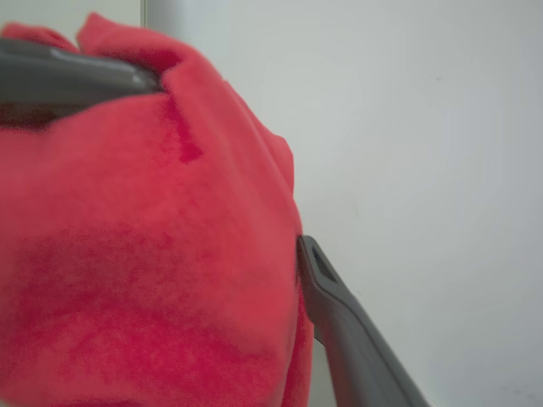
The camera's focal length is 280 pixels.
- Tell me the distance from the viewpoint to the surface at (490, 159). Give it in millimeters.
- 416 millimeters
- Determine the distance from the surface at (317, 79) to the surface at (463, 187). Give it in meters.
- 0.327 meters
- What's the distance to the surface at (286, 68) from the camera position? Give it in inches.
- 24.2 inches
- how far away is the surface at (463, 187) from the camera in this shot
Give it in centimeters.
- 44.5 centimeters
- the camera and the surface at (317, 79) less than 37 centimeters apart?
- No
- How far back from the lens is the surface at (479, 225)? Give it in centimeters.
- 44.1 centimeters
